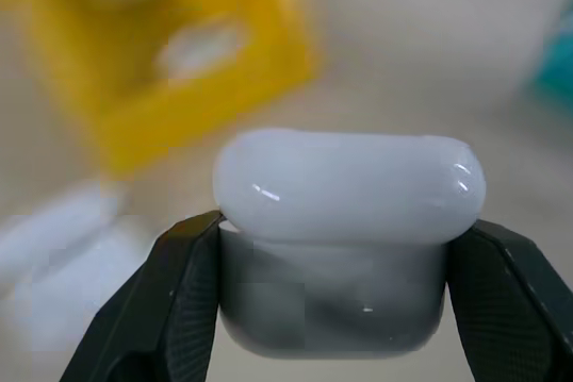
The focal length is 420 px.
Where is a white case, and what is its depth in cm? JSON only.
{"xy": [347, 220], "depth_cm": 7.9}
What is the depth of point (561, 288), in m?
0.064
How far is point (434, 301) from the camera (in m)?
0.088
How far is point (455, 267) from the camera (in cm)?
9.0
